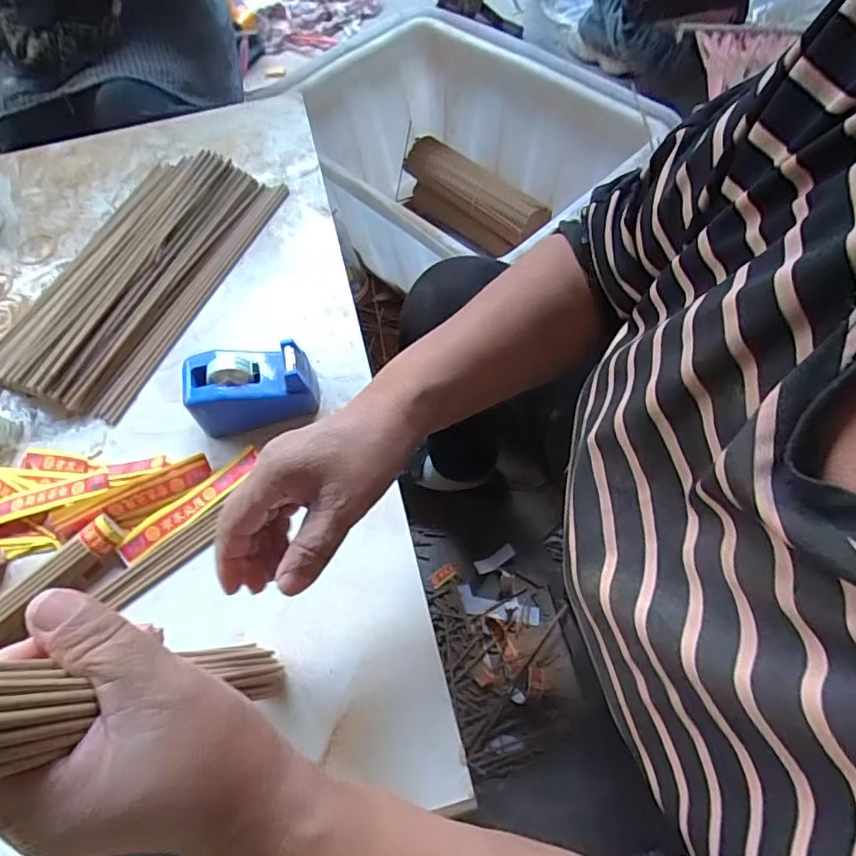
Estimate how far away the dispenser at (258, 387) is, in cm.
46.1
